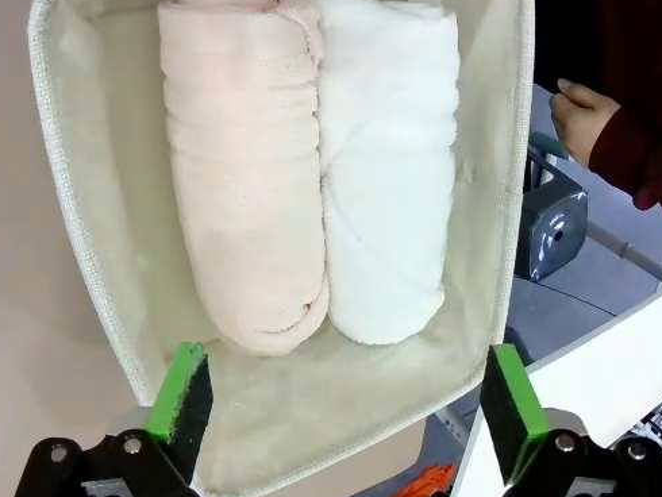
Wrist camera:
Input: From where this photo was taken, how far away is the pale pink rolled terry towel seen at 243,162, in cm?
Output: Approx. 22.2 cm.
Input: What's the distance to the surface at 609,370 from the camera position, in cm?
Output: Approx. 80.0 cm.
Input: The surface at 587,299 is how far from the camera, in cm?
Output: Approx. 172.7 cm.
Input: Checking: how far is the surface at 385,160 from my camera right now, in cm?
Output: Approx. 25.0 cm.
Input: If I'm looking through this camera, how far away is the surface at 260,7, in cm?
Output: Approx. 19.9 cm.
